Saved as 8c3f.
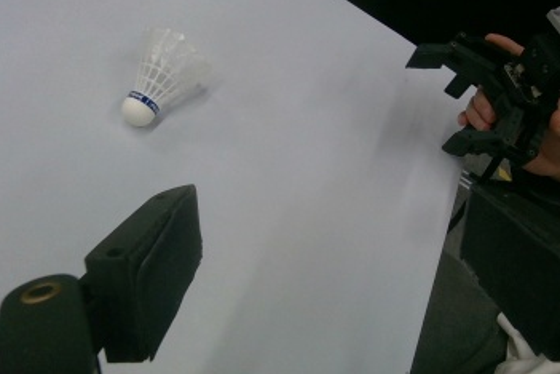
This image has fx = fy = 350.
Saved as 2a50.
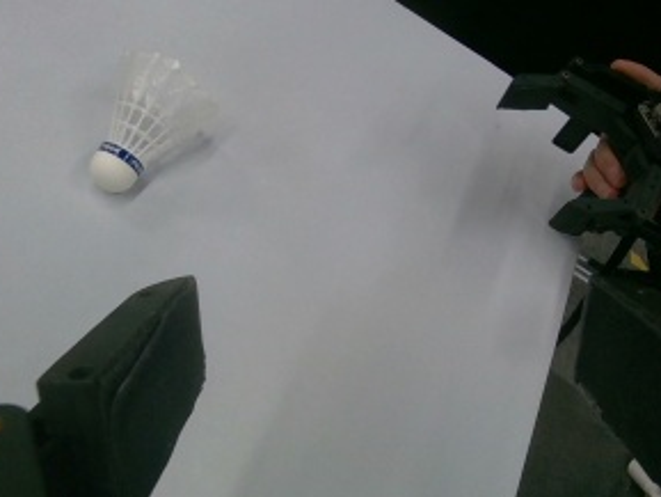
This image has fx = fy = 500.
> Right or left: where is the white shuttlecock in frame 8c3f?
left
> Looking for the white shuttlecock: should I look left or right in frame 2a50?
left
